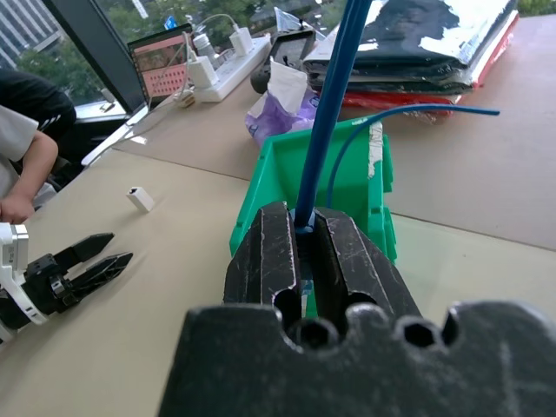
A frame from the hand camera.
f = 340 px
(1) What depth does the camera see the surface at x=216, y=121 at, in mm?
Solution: Its depth is about 646 mm.
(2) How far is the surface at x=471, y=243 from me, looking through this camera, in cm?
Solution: It's 27.9 cm away.
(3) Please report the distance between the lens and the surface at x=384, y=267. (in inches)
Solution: Close to 2.7 in.
